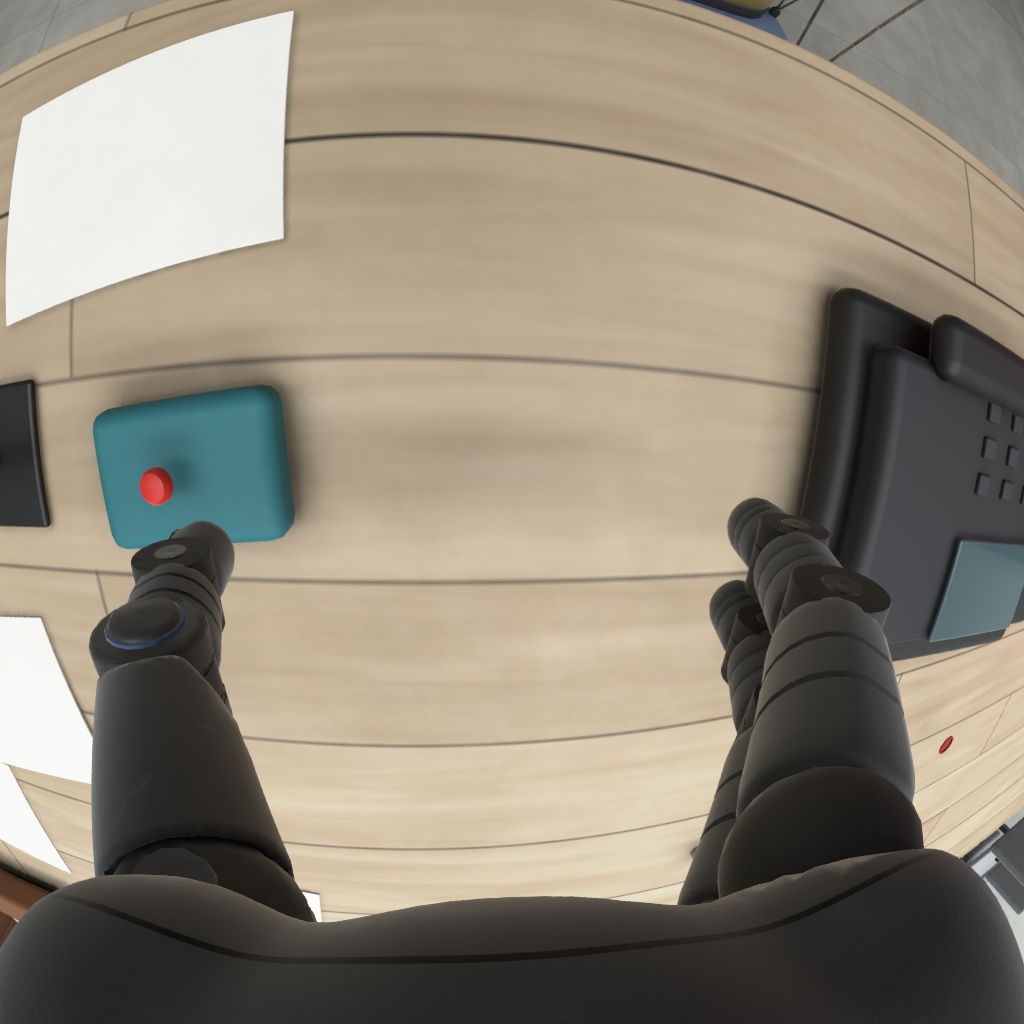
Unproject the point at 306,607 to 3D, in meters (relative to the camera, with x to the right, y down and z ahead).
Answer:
(-0.136, 0.063, 0.311)

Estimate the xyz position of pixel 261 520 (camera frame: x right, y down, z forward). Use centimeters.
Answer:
(-13.9, 0.5, 25.6)

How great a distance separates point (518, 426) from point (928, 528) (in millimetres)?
310

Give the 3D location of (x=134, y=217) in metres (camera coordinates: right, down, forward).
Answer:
(-0.241, -0.188, 0.219)

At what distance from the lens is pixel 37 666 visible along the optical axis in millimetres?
289

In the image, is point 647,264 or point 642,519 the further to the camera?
point 642,519

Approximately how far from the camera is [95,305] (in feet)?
0.762

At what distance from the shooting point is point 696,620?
1.162 feet

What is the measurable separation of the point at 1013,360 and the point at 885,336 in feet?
0.427

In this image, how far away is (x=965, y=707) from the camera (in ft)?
1.608

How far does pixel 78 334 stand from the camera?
0.235 metres

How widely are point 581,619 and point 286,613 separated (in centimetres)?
20.1

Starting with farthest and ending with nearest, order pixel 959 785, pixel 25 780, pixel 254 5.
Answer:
pixel 959 785
pixel 25 780
pixel 254 5

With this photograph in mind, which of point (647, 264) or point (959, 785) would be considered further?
point (959, 785)

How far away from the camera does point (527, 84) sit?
0.234 meters

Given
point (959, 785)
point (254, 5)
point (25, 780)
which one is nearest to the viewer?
point (254, 5)

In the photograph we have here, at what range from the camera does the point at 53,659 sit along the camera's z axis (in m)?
0.290

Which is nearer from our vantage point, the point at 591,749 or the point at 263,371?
the point at 263,371

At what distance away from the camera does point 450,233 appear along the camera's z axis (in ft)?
0.849

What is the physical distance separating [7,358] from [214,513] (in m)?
0.236

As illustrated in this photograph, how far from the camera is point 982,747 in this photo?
0.557 meters

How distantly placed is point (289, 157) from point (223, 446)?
7.05 inches

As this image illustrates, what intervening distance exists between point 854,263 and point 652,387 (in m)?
0.209
